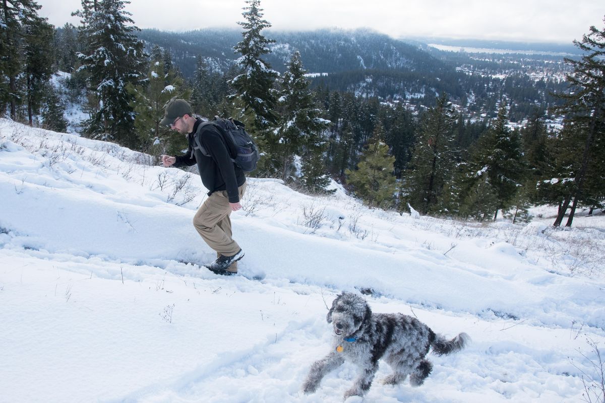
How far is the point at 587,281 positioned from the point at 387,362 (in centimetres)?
601

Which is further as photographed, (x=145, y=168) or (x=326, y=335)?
(x=145, y=168)

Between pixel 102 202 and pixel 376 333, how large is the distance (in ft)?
15.0

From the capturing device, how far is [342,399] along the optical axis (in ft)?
9.49

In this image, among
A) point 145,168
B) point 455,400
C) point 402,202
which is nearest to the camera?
point 455,400

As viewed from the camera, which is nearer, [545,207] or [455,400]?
[455,400]

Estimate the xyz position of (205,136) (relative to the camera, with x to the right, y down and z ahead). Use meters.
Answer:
(-1.14, -0.77, 3.65)

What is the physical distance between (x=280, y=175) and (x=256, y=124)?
473 cm

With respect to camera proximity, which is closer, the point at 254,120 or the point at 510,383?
the point at 510,383

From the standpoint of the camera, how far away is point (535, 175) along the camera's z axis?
113ft

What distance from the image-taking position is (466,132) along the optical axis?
3066 inches

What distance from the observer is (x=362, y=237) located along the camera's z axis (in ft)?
22.9

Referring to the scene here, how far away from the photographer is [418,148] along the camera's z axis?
3381 cm

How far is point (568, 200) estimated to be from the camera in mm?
21219

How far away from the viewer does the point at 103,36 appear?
21.5 m

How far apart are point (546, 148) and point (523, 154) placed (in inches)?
456

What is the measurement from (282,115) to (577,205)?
28.7 meters

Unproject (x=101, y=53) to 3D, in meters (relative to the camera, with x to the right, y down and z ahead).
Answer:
(-13.48, -9.94, 20.84)

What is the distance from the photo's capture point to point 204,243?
4.90 m

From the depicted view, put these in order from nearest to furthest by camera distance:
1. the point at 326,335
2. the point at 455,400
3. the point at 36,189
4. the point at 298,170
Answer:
the point at 455,400
the point at 326,335
the point at 36,189
the point at 298,170

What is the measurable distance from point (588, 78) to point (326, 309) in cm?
2371

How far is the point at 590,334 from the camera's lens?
4.85 m

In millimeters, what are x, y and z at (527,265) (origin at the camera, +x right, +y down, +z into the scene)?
(4886, 1395, 6758)
